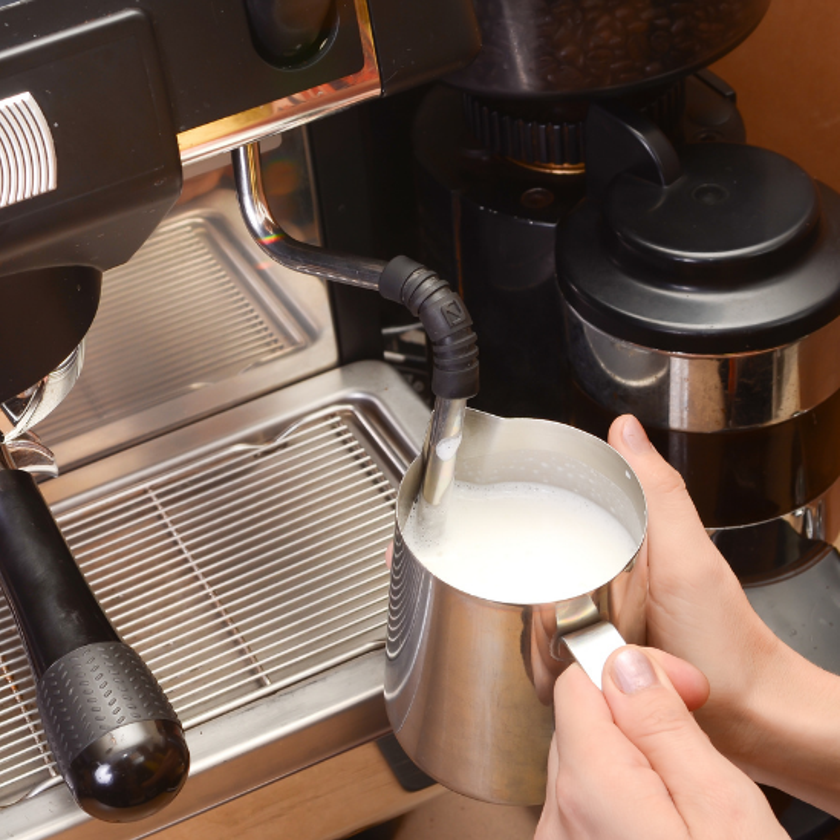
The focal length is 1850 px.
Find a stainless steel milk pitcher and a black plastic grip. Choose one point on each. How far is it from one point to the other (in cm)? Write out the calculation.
Stainless steel milk pitcher: at (493, 643), depth ≈ 54.9 cm
Black plastic grip: at (80, 663), depth ≈ 55.8 cm
Gap in the image plane ≈ 12.4 cm
Depth gap = 55.8 - 54.9 = 0.9 cm
Distance = sqrt(gap in the image plane^2 + depth gap^2) = sqrt(12.4^2 + 0.9^2) = 12.4 cm
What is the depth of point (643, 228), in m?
0.650
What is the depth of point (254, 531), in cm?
72.0
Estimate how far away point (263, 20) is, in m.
0.523
